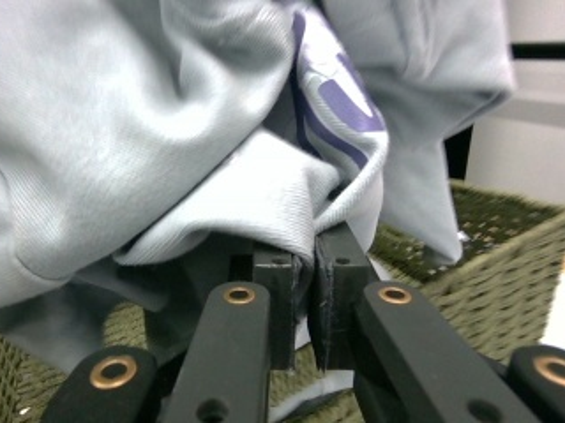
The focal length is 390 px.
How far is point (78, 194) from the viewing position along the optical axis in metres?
0.099

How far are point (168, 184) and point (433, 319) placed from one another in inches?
2.28

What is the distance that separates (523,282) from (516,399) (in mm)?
235

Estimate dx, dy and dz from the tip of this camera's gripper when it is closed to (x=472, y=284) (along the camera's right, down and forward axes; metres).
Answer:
(0.103, 0.035, 0.107)

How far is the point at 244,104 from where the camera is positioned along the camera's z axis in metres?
0.087

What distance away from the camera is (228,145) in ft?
0.286

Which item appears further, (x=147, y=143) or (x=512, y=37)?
(x=512, y=37)

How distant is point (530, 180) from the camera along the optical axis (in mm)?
1369

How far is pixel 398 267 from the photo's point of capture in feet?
1.284

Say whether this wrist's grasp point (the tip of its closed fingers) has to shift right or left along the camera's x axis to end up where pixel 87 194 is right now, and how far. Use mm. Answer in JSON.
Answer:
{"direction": "left", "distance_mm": 54}

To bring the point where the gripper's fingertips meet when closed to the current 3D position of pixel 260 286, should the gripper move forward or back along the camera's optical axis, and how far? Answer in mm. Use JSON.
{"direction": "back", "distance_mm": 40}

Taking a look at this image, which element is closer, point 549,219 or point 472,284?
point 472,284

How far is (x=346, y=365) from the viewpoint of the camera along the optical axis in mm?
83

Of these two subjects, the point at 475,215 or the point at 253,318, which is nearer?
the point at 253,318

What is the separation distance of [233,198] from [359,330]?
0.124ft

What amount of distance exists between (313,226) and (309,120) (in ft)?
0.088

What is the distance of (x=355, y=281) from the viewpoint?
7.8 cm

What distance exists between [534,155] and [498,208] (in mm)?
1268

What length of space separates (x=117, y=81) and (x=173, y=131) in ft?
0.121

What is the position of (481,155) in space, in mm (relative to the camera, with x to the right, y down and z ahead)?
(748, -210, 1482)

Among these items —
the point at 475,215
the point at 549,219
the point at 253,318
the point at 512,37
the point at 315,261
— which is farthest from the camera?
the point at 512,37

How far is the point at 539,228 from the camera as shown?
0.238m

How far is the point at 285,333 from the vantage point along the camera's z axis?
8.0 cm

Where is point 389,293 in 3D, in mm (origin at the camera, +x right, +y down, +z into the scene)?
(20, 15, 73)

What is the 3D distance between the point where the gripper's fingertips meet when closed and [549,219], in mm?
223

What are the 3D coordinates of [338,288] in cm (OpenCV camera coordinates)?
(1.1, 1.5, 7.8)

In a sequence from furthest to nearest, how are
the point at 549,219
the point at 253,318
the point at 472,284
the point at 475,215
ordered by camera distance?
the point at 475,215
the point at 549,219
the point at 472,284
the point at 253,318
